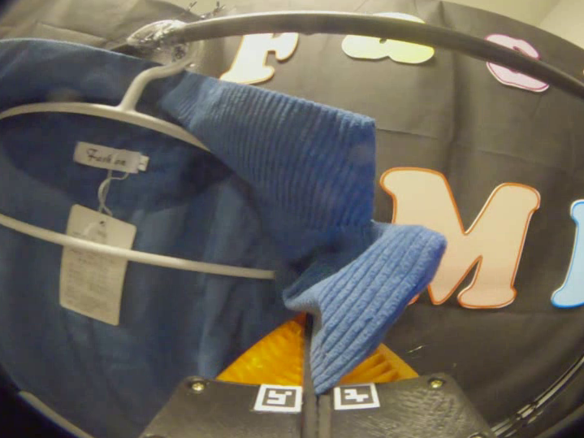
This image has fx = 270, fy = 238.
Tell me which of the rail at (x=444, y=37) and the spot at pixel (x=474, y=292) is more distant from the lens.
spot at pixel (x=474, y=292)
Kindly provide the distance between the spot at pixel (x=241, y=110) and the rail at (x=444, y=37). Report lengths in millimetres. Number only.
125
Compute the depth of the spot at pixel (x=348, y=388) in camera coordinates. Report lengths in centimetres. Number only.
6.8
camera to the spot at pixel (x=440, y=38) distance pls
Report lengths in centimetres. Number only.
9.1
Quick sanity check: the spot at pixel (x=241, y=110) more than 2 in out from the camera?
Yes.
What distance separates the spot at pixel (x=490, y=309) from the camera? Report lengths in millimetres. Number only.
387
